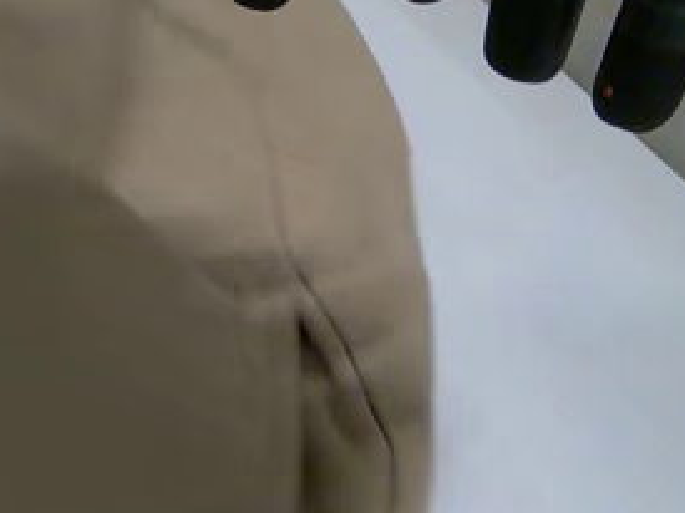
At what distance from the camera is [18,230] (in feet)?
0.804

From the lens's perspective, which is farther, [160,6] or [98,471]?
[160,6]

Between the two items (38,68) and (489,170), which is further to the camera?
(489,170)

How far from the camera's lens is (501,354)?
34.4 centimetres

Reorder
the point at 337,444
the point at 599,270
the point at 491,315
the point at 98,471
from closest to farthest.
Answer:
1. the point at 98,471
2. the point at 337,444
3. the point at 491,315
4. the point at 599,270

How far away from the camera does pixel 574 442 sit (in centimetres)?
32.8

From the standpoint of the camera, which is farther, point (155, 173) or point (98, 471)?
point (155, 173)

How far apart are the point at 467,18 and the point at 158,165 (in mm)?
404

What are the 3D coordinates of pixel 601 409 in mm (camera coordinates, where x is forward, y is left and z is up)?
(355, -91, -55)

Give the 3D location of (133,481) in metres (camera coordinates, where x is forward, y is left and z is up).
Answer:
(0.210, 0.046, -0.050)

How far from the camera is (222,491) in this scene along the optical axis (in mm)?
223

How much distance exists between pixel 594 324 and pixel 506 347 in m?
0.072

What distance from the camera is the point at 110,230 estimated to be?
0.879 ft

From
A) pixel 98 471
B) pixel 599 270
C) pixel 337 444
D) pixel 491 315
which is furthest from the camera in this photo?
pixel 599 270

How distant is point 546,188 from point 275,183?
0.675ft

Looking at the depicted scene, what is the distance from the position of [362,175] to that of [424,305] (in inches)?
2.64

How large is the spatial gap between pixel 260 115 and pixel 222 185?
0.057 meters

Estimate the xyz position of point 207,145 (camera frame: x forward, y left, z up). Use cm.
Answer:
(33.0, 4.5, 3.7)

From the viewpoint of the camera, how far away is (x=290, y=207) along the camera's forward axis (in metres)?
0.331

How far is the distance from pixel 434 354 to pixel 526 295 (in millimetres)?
89

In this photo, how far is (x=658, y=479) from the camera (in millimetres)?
342

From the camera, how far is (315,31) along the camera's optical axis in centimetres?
46.3

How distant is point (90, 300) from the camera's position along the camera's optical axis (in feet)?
0.795
